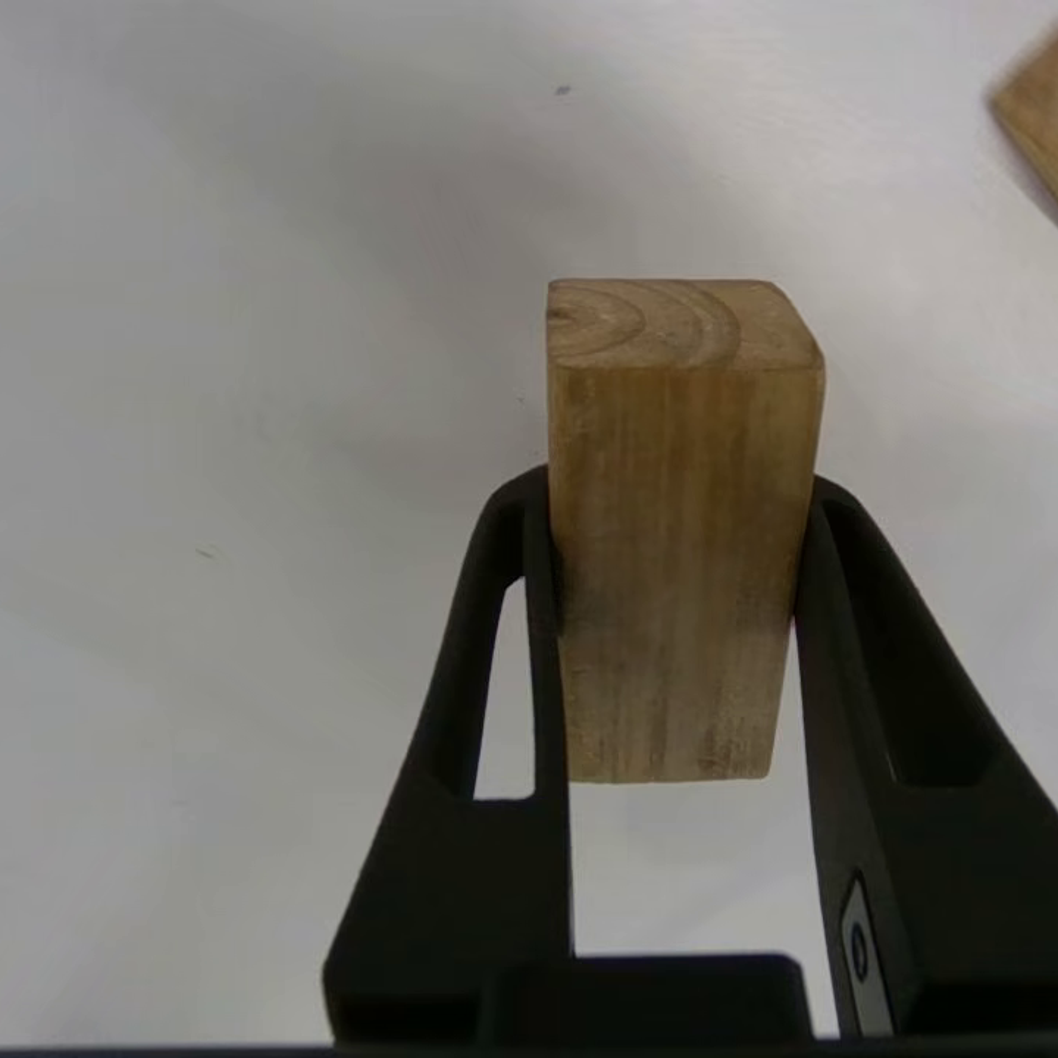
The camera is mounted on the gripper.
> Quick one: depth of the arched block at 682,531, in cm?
Around 10.7 centimetres.
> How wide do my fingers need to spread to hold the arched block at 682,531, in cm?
Around 2.9 centimetres.
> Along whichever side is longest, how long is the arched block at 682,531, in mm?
Around 64 millimetres.
